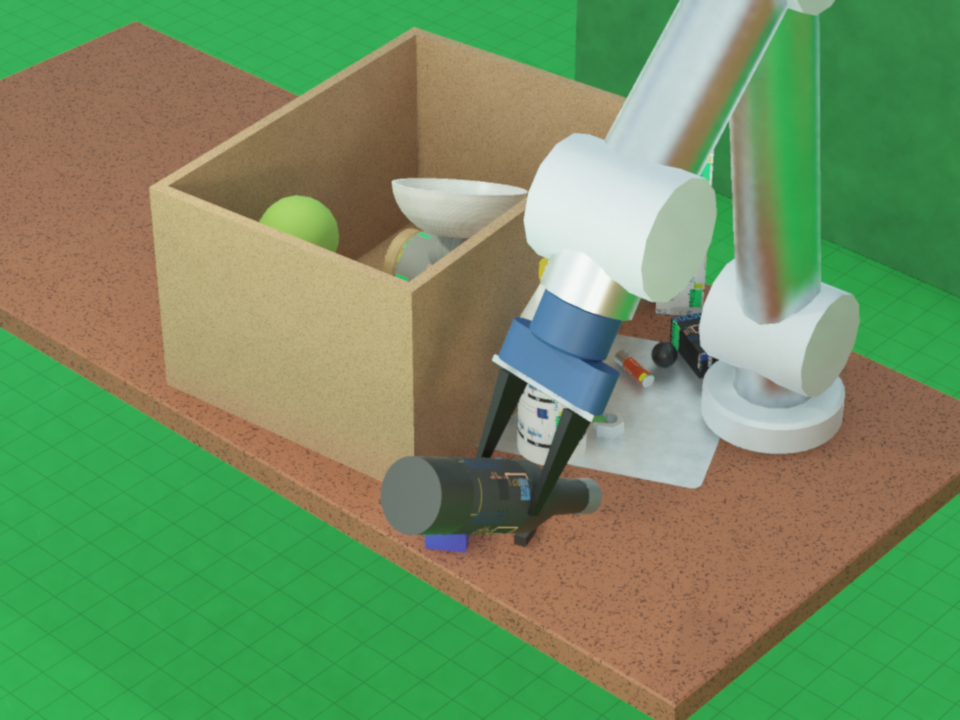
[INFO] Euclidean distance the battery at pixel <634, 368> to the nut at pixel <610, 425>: 0.3 feet.
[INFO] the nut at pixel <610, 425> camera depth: 7.2 feet.
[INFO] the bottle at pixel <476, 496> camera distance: 5.9 feet.
